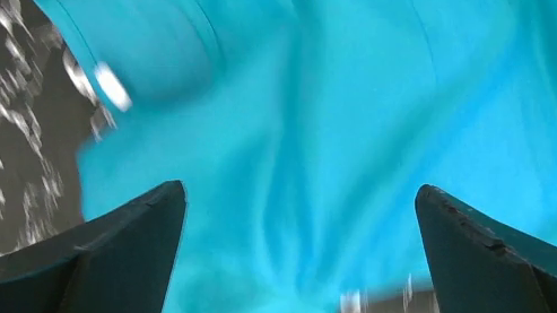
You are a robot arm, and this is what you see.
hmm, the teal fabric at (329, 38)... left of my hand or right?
right
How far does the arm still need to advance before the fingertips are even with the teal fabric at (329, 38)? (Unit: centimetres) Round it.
approximately 18 cm
